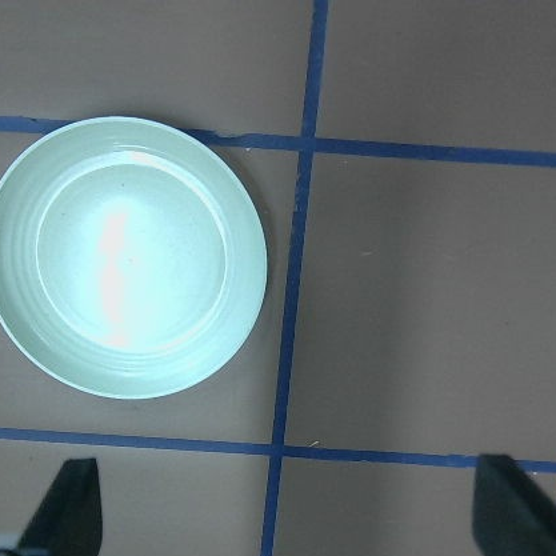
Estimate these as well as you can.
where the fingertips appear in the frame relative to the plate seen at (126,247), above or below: below
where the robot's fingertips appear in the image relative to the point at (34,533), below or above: above
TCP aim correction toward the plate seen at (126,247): left: 99 millimetres; up: 29 millimetres
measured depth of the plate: 441 millimetres
